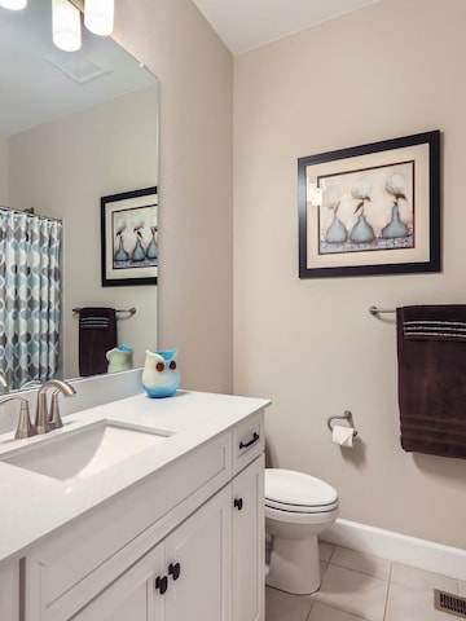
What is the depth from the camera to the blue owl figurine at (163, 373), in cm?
144.5
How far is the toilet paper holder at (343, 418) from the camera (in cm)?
193.9
